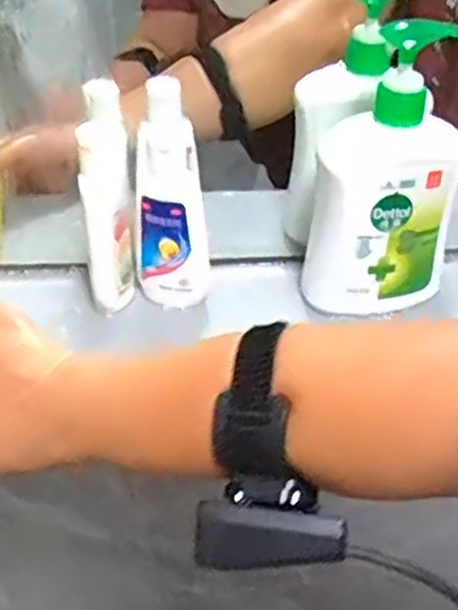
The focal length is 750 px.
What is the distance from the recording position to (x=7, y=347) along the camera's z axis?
40.4 centimetres

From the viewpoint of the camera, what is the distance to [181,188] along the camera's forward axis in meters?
0.466

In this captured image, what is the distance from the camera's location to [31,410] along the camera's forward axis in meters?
0.391

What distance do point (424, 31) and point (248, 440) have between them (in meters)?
0.251

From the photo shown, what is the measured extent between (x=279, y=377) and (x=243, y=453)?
4.1 cm

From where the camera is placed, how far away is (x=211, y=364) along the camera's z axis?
1.153 ft

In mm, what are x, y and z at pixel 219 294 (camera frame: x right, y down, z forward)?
(-6, -7, 536)

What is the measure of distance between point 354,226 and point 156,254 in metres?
0.129

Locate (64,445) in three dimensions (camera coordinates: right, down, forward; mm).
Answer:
(-83, 72, 388)

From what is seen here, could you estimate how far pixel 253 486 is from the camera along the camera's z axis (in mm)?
346

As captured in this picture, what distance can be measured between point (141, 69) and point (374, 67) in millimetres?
574

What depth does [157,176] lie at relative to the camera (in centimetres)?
45.9

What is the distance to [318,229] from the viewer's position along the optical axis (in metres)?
0.493

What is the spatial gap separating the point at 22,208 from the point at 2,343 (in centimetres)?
23.7

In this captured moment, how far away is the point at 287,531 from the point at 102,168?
0.785ft

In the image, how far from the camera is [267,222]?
0.680 metres

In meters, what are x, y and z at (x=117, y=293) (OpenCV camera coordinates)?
(-0.072, -0.007, 0.498)

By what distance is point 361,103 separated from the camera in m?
0.502
